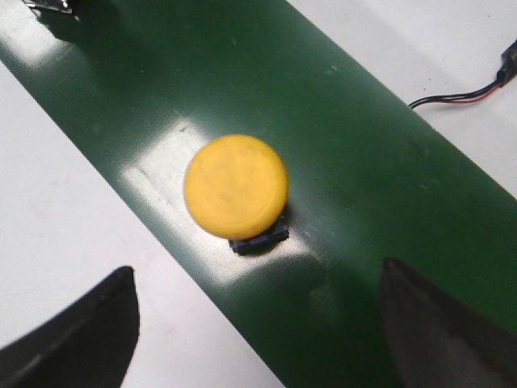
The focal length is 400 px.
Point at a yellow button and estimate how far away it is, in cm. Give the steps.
Location: (236, 187)
Endpoints: (199, 224), (273, 150)
Size in pixels = sqrt((273 - 199)^2 + (224 - 150)^2) = 105 px
Actual size: about 4.0 cm
Distance = focal length * actual size / size in pixels = 400 * 4.0 / 105 = 15.2 cm
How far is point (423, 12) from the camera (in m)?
0.301
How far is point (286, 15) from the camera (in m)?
0.237
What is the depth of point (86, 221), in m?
0.294
